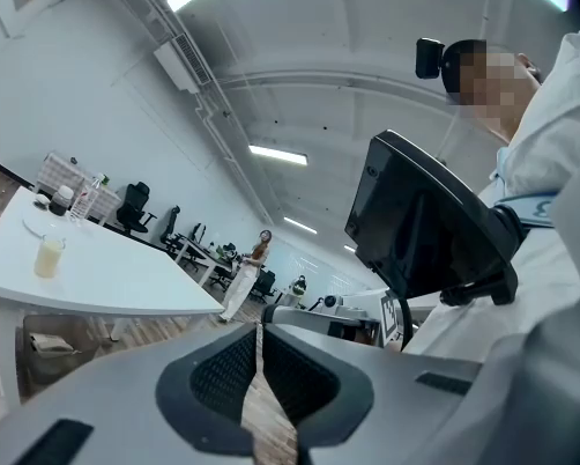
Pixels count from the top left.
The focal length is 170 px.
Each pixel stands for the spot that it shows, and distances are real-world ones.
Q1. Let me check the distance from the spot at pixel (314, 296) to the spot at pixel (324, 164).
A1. 3.75 meters

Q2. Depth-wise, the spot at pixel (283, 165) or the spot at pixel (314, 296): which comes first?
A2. The spot at pixel (283, 165)

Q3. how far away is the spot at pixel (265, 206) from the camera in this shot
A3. 5.63 meters

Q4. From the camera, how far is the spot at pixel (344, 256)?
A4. 5.82 meters

